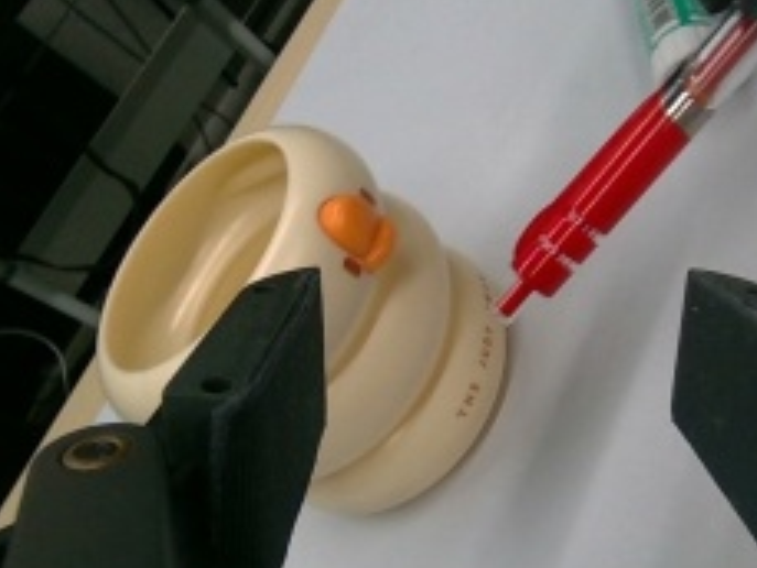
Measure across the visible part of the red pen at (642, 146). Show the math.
True span ≈ 1.2 cm
Opposite edges: (620, 126), (664, 166)
Span in pixels = sqrt((664 - 620)^2 + (166 - 126)^2) = 59 px
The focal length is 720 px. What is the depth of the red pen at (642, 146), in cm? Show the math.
Depth = focal length * true span / span in pixels = 720 * 1.2 / 59 = 14.6 cm
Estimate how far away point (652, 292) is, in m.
0.226
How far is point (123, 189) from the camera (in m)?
1.598
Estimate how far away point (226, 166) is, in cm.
23.4
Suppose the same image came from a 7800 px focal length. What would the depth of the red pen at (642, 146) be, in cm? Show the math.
Depth = focal length * true span / span in pixels = 7800 * 1.2 / 59 = 158.6 cm
